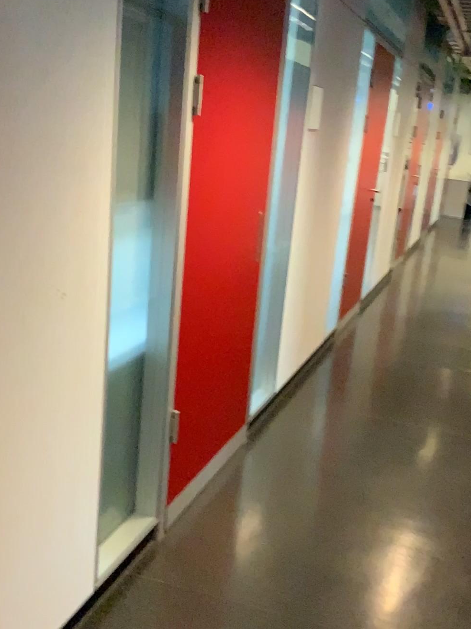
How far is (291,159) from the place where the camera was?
3783 millimetres

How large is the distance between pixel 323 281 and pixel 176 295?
2.40 m

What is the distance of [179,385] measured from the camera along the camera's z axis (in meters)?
2.78

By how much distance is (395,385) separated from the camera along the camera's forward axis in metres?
4.88

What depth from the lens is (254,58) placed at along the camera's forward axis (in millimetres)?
2965

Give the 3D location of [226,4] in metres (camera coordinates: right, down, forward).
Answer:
(-0.03, -1.05, 2.63)

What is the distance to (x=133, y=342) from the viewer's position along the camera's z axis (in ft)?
8.43

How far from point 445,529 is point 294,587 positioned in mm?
798

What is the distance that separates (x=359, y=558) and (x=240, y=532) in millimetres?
458

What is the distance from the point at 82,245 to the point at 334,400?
108 inches

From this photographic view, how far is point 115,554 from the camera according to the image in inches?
99.9

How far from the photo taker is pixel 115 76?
199 cm

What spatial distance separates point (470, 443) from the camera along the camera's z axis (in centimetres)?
397

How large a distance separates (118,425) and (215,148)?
3.39 feet

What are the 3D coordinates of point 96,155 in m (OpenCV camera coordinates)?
(-0.35, -0.40, 1.95)

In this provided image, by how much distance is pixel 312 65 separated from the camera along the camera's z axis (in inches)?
152

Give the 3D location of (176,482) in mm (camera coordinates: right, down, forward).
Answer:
(-230, 653, 2957)
